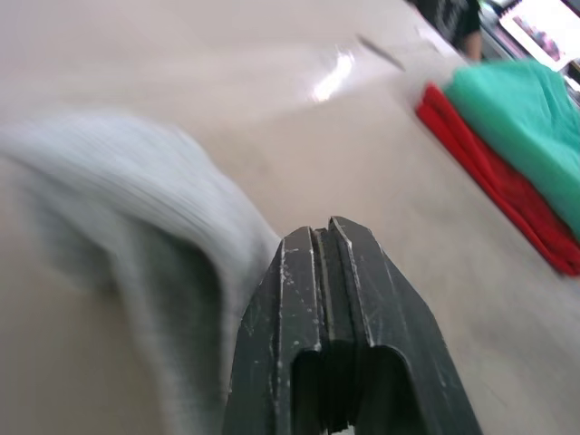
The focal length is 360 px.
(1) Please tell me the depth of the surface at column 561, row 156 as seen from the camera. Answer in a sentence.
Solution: From where the picture was taken, the surface at column 561, row 156 is about 310 mm away.
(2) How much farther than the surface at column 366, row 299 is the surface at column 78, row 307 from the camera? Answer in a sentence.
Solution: The depth gap between the surface at column 366, row 299 and the farther surface at column 78, row 307 is 29 mm.
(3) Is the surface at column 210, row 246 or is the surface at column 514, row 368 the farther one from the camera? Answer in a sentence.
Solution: Of the surface at column 210, row 246 and the surface at column 514, row 368, the more remote from the camera is the surface at column 514, row 368.
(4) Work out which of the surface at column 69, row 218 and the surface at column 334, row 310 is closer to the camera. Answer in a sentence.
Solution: For the surface at column 69, row 218 versus the surface at column 334, row 310, closer to the camera is the surface at column 334, row 310.
